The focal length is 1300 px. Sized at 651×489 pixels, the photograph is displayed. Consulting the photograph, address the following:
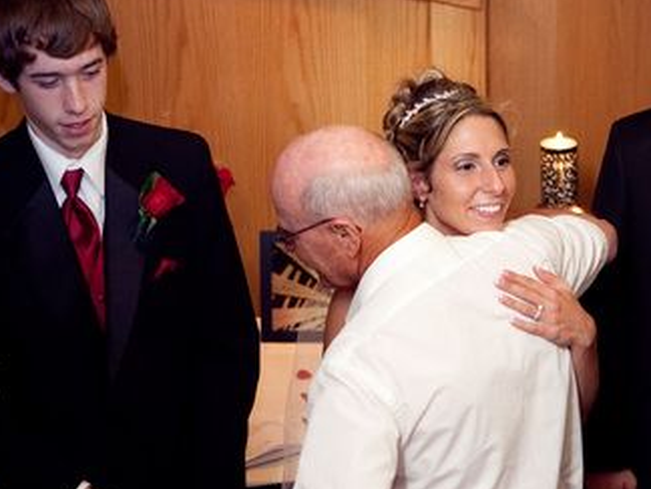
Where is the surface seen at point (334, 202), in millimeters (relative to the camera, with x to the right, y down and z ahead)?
(13, -62, 1907)

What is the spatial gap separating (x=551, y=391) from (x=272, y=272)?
146cm

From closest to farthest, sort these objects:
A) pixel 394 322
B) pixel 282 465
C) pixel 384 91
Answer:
pixel 394 322 < pixel 282 465 < pixel 384 91

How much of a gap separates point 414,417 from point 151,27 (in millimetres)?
1706

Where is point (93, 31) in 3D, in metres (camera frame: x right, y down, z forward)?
(-0.41, -0.37, 2.30)

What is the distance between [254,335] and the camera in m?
2.45

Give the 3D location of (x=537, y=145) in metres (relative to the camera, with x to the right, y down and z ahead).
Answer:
(0.60, -0.28, 3.65)

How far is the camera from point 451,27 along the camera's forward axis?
3.28 m

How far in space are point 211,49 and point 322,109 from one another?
32 centimetres

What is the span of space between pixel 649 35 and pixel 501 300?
1.89 m

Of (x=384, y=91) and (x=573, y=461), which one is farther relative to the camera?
(x=384, y=91)

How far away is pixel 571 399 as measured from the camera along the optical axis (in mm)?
2067

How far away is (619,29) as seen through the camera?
11.7 feet

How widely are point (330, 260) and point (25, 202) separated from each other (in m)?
0.65

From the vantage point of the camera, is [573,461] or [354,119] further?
[354,119]

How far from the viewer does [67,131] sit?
2301 millimetres

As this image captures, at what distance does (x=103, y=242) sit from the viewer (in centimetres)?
236

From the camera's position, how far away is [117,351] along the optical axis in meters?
2.35

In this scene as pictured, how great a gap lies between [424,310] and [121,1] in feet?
5.34

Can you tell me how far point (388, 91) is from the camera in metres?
3.31

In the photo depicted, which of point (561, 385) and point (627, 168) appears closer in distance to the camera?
point (561, 385)

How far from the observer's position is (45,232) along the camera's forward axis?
92.0 inches

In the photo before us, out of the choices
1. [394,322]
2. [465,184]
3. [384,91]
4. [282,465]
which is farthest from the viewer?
[384,91]
